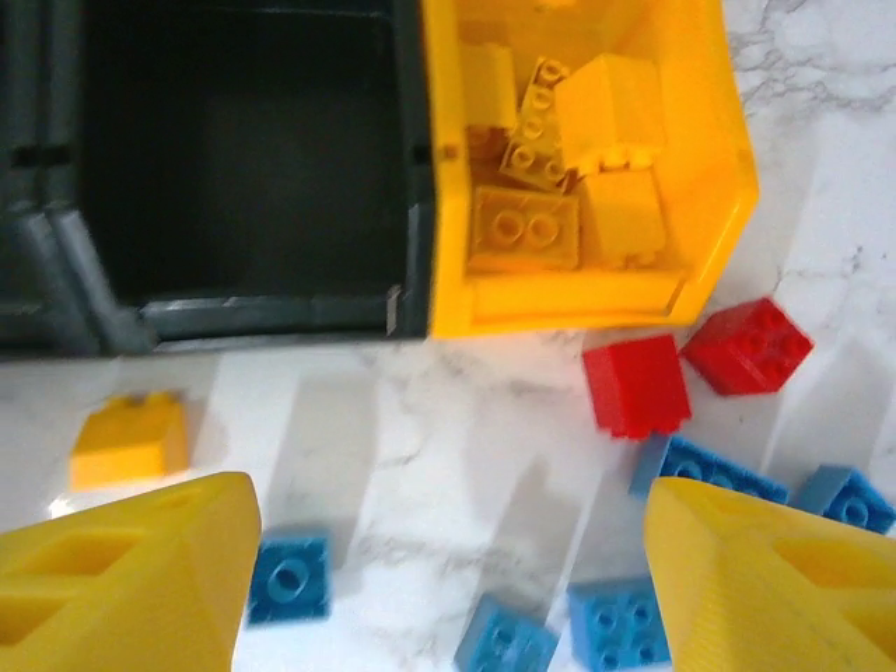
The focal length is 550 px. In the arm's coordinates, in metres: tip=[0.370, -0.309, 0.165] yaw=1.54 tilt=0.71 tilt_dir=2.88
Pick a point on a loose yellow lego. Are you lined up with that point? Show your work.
Loose yellow lego: pixel (129, 437)
Going straight down, the gripper lands at: (386, 457)
Gap right in the image ~ -0.098 m
Gap up in the image ~ 0.009 m
Image right, in the arm's axes = (cos(yaw), sin(yaw)) = (cos(1.54), sin(1.54)) = (0.031, 1.000)
Image up, in the arm's axes = (-sin(yaw), cos(yaw)) = (-1.000, 0.031)
Move = gap right * image right + gap up * image up = -0.098 * (0.031, 1.000) + 0.009 * (-1.000, 0.031) = (-0.012, -0.098) m
Target = tip + move = (0.370, -0.309) + (-0.012, -0.098) = (0.358, -0.407) m
Length of the move = sqrt((-0.012)**2 + (-0.098)**2) = 0.099 m
Lined up (within 0.02 m)? 0.099 >= 0.02, so no
